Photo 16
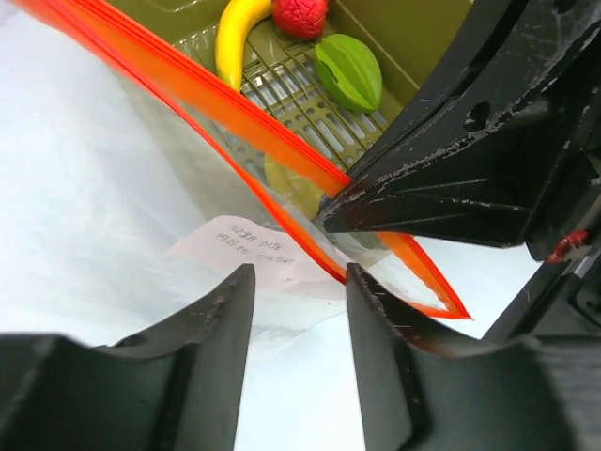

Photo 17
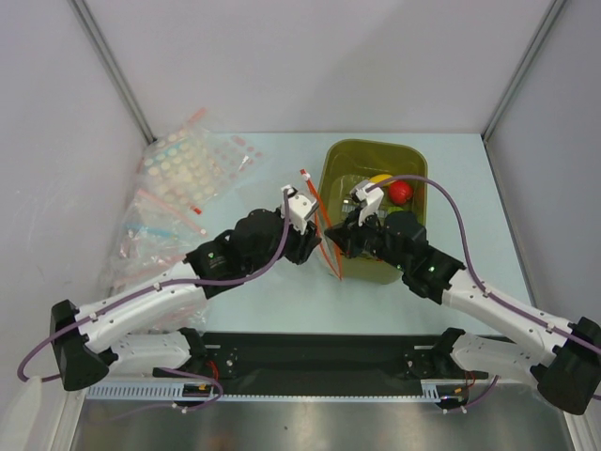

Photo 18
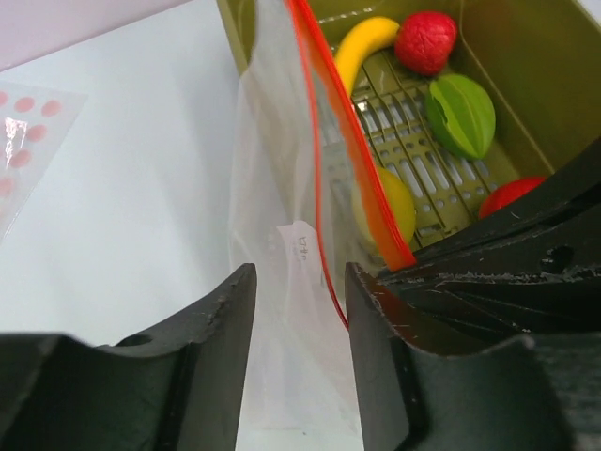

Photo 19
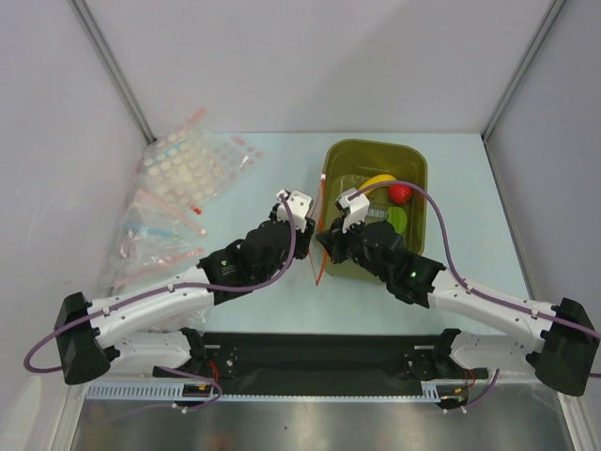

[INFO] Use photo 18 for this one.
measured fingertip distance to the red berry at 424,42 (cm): 36.9
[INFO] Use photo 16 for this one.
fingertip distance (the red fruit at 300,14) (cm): 37.5
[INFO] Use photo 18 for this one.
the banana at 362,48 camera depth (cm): 43.3
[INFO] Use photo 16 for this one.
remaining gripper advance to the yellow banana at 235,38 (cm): 35.5
